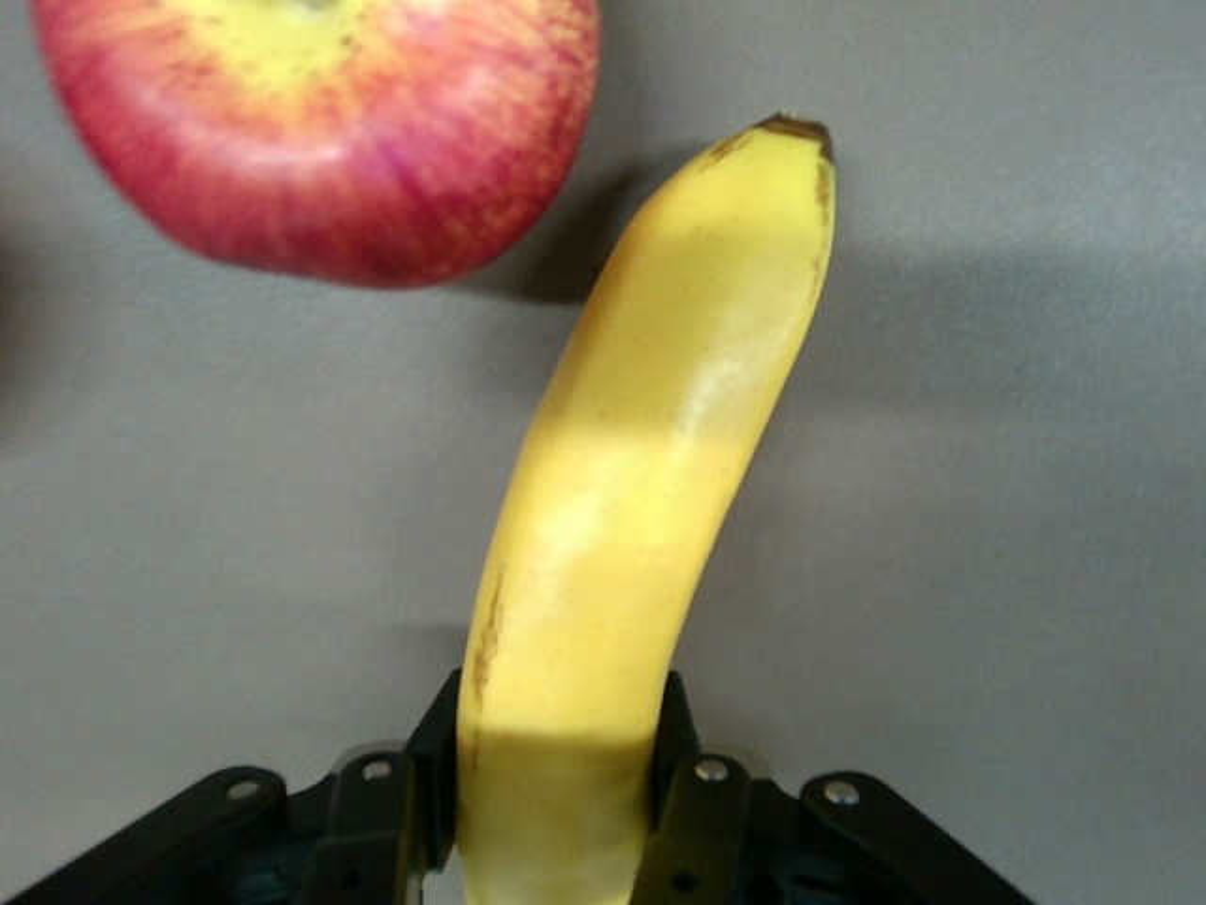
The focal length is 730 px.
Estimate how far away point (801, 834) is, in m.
0.108
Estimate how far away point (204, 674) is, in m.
0.181
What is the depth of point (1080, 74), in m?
0.140
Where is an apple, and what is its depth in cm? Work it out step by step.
Position in the image: (358, 142)
Edge pixels: (85, 143), (579, 143)
Apparent span = 579 - 85 = 494 px
Actual span ≈ 6.3 cm
Distance from the camera = focal length * actual span / apparent span = 730 * 6.3 / 494 = 9.3 cm
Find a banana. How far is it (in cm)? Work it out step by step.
Position in the image: (651, 419)
Edge pixels: (515, 473), (714, 536)
Apparent span = sqrt((714 - 515)^2 + (536 - 473)^2) = 209 px
Actual span ≈ 3.6 cm
Distance from the camera = focal length * actual span / apparent span = 730 * 3.6 / 209 = 12.6 cm
